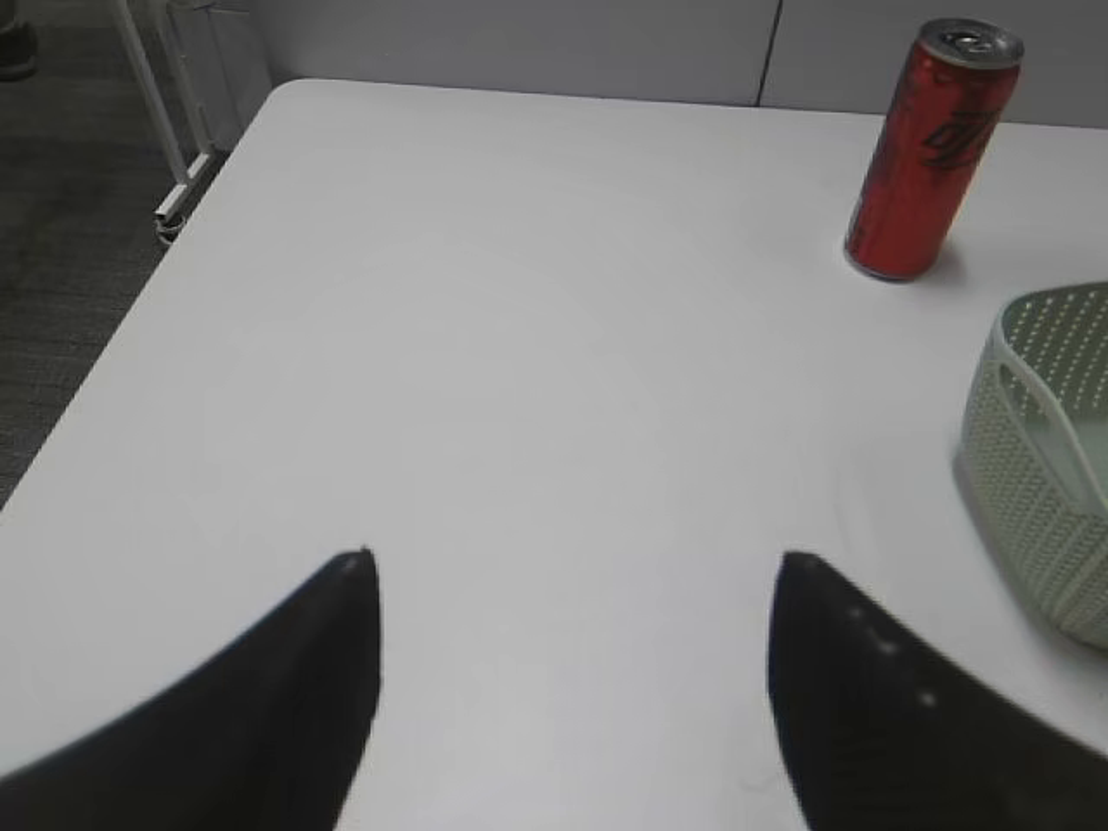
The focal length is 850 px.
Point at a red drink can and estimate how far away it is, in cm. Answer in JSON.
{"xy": [959, 73], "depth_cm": 43.3}
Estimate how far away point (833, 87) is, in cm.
65.8
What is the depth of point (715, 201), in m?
0.59
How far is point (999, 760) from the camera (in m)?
0.07
